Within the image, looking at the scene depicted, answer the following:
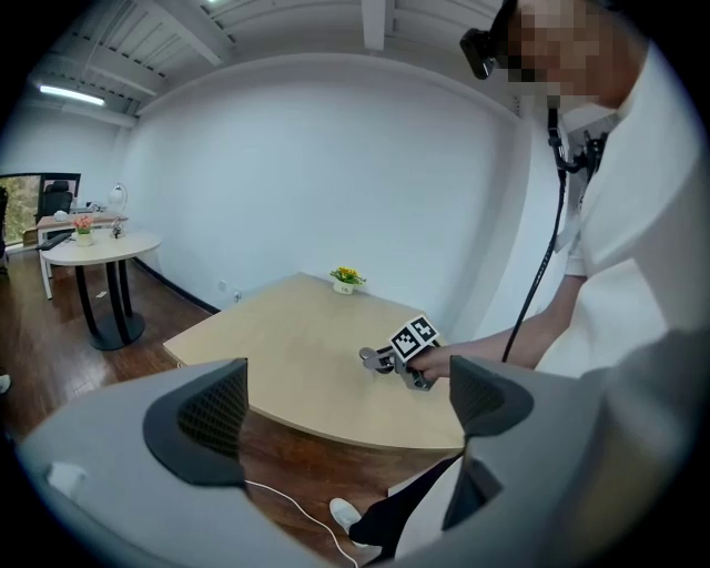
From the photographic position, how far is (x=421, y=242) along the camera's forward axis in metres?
1.145

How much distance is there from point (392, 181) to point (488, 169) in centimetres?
78.5

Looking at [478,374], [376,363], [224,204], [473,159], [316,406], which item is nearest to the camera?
[478,374]

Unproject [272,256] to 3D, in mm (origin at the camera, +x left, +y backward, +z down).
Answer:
(699, -1292, -223)

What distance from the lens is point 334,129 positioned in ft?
3.305

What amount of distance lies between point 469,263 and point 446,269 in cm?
19.6

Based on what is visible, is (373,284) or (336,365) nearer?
(336,365)

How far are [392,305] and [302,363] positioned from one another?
33.36 inches

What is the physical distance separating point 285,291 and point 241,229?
35.18 inches

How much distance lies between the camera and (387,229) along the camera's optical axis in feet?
3.781

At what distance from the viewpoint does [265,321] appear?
576mm

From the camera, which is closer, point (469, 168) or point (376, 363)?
point (376, 363)

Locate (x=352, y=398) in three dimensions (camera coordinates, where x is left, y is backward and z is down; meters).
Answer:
(0.012, -0.376, 0.294)

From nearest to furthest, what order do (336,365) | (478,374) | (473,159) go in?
(478,374) < (336,365) < (473,159)

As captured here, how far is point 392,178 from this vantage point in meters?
1.061

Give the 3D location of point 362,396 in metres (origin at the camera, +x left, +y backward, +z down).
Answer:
(-0.014, -0.392, 0.298)

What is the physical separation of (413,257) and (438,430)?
104.9 centimetres

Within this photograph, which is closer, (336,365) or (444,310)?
(336,365)

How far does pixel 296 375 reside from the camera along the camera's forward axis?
398mm

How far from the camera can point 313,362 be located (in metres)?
0.468

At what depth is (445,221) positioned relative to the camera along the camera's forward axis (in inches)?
42.75

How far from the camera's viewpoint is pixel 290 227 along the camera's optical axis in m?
1.226

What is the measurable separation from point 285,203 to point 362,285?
2.903 feet
